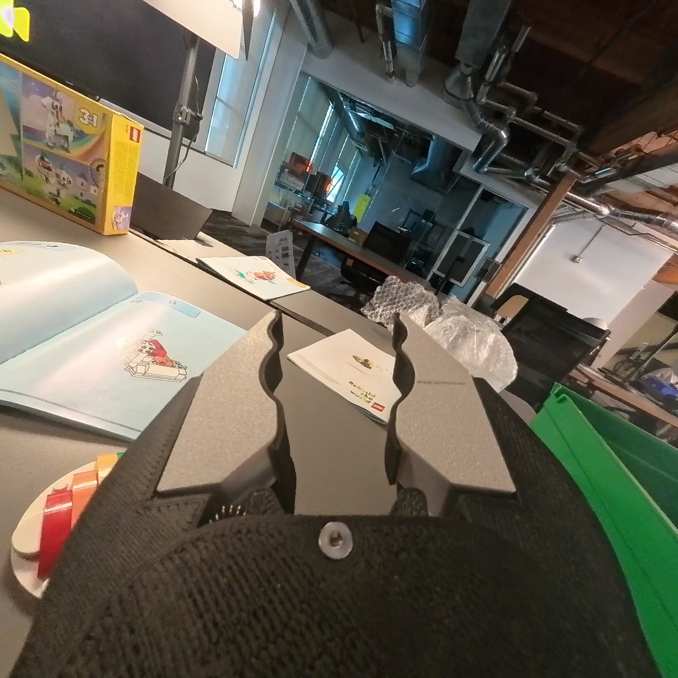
For this photo, is the surface at (x=520, y=322) or the surface at (x=254, y=44) closer to the camera? Format: JSON
Answer:
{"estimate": "surface at (x=520, y=322)"}
Depth of the surface at (x=260, y=239) from the viewer? Answer in centimetres. Roughly is fine. Format: JSON
Answer:
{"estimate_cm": 457}
what is distance of the surface at (x=60, y=359) to the camera
Answer in centimetres. Roughly is fine. Format: JSON
Answer:
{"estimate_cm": 19}
what depth is the surface at (x=525, y=152) at
Answer in centimetres. Roughly is fine. Format: JSON
Answer:
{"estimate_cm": 443}
Find how much deeper the surface at (x=485, y=66) is than the surface at (x=596, y=2) in this image. Answer in centimetres. Roughly is fine. Format: JSON
Answer:
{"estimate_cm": 68}
